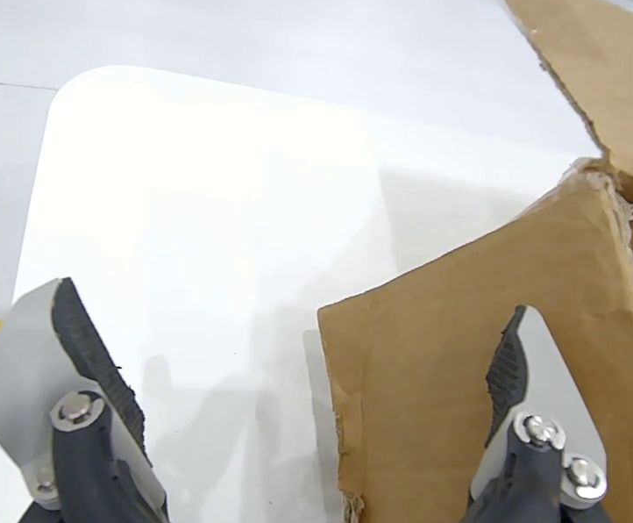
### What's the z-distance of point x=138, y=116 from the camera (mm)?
roughly 268 millimeters

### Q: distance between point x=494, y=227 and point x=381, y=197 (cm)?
roughly 10.0 centimeters

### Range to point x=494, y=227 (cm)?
roughly 33.7 centimeters

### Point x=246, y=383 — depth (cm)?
roughly 21.7 centimeters

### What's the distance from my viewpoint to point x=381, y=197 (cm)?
roughly 30.9 centimeters

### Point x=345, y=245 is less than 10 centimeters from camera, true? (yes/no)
no

